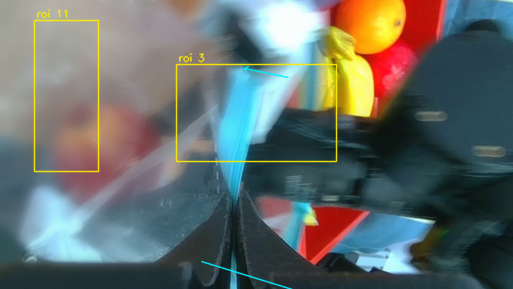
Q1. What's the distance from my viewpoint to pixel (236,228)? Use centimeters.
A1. about 10.5 cm

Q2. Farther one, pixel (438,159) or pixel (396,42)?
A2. pixel (396,42)

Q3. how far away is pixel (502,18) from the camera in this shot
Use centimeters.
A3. about 51.2 cm

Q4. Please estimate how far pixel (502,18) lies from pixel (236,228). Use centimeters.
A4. about 56.8 cm

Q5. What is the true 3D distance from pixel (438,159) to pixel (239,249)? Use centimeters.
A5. about 8.8 cm

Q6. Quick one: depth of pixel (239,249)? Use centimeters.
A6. about 8.8 cm

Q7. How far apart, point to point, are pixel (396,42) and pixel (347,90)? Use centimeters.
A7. about 11.6 cm

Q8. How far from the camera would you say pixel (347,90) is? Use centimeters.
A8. about 41.4 cm

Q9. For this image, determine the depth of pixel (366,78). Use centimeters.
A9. about 42.5 cm

